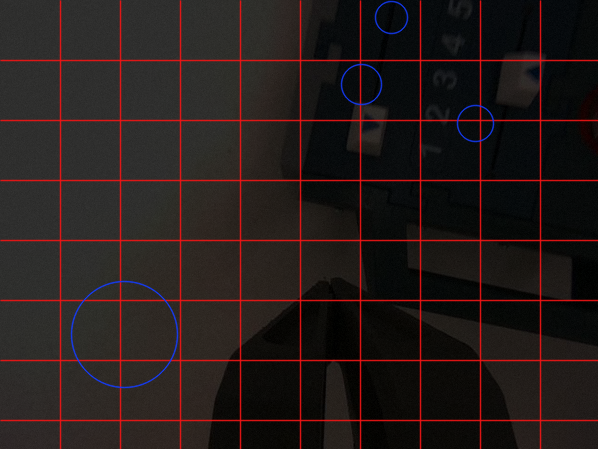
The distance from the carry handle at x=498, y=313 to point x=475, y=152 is 7.0 centimetres.
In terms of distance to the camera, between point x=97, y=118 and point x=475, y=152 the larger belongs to point x=97, y=118.
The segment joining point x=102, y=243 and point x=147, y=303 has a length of 4.7 centimetres.
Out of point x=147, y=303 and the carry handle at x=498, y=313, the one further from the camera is point x=147, y=303.
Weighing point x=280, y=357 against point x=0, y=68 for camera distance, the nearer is point x=280, y=357.
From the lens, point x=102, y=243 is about 25.6 centimetres away.
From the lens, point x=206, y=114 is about 25.4 centimetres away.
